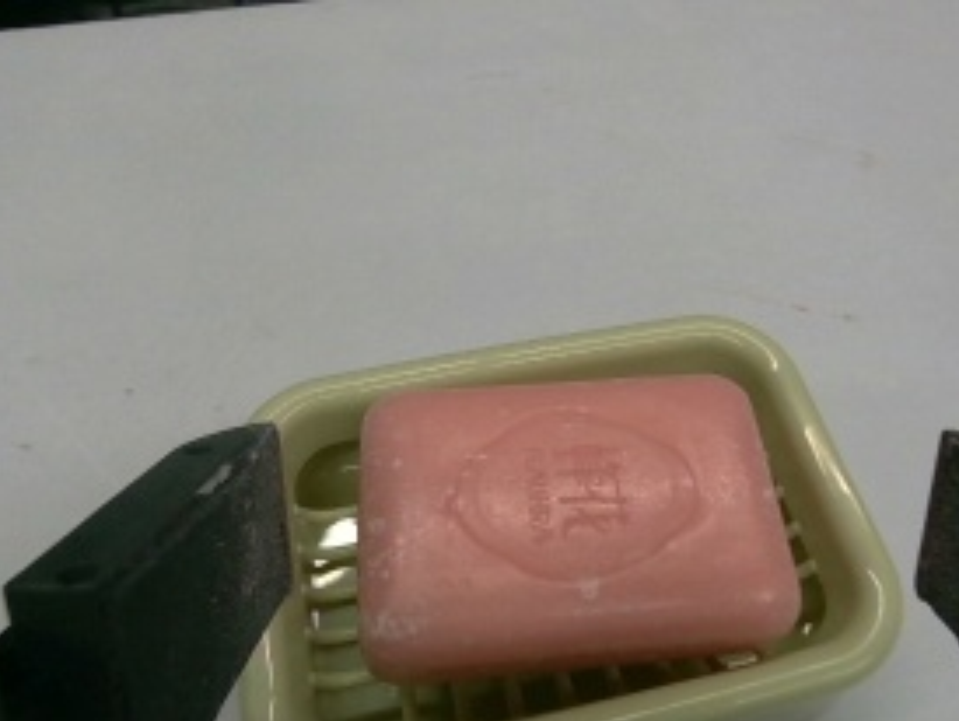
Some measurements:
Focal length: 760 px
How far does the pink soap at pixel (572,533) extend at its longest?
7.4 cm.

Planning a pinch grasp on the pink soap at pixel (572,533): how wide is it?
5.1 cm.

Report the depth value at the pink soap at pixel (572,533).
13.0 cm.

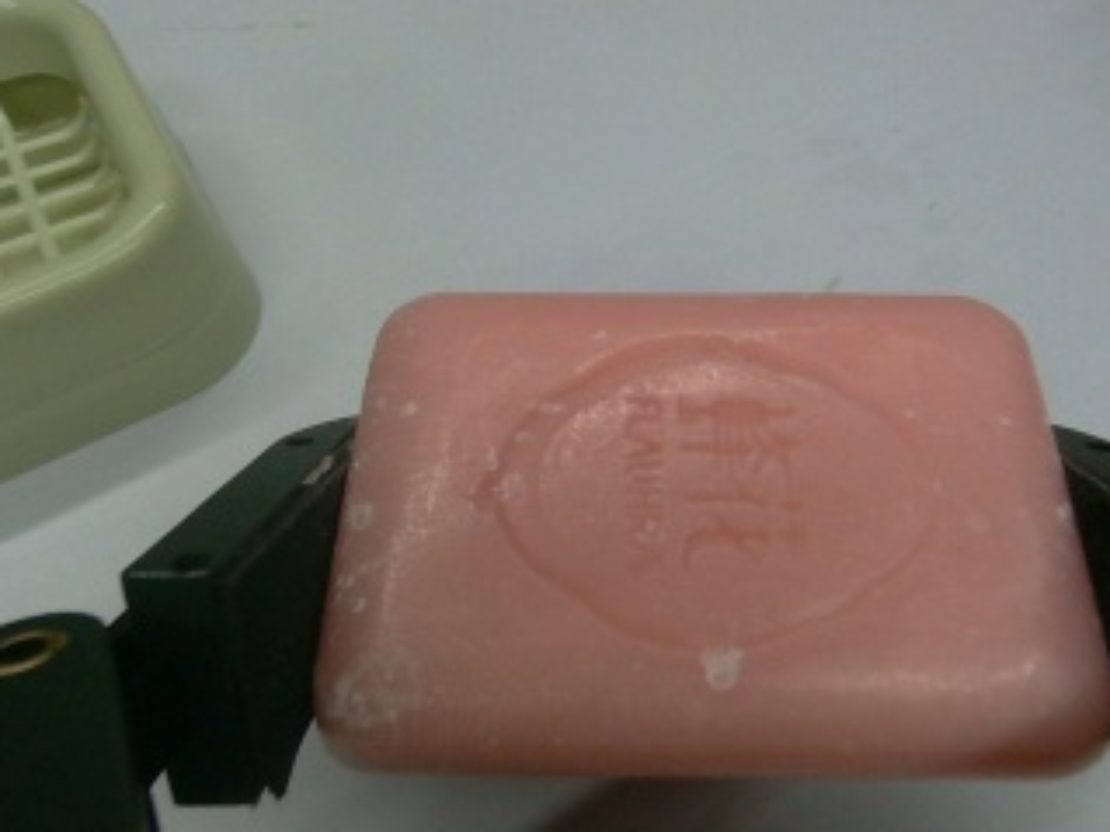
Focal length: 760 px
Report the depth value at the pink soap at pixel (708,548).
6.4 cm.

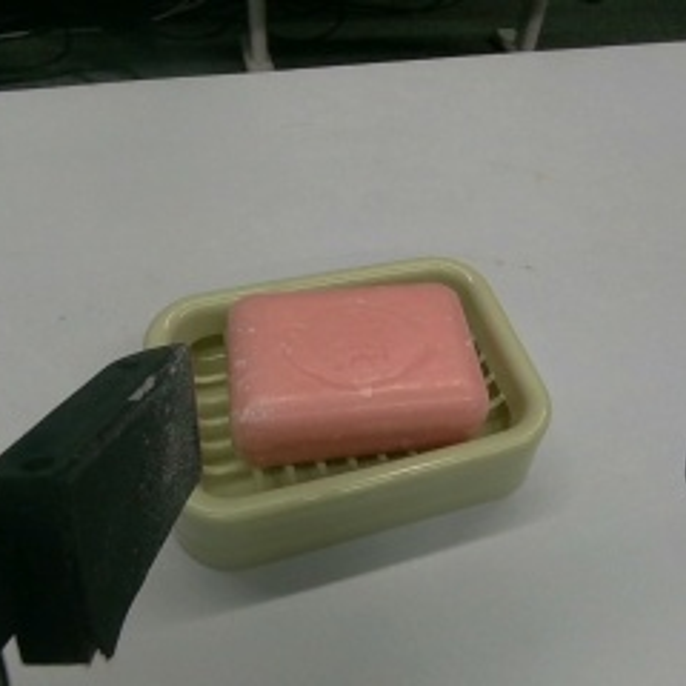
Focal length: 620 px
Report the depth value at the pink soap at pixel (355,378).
18.1 cm.

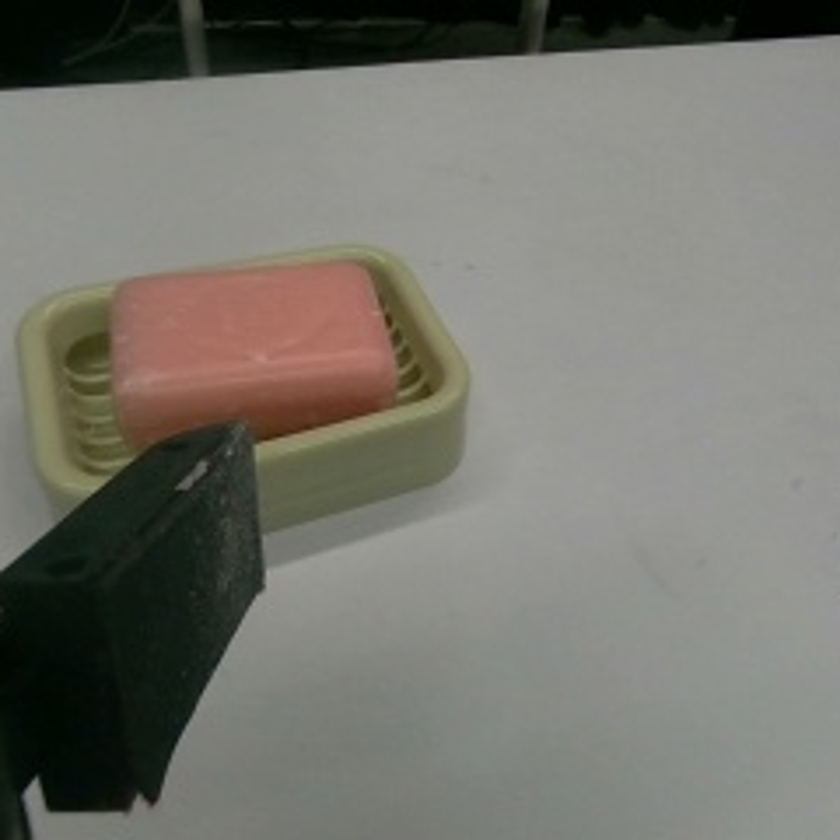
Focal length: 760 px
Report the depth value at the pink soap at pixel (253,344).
20.9 cm.

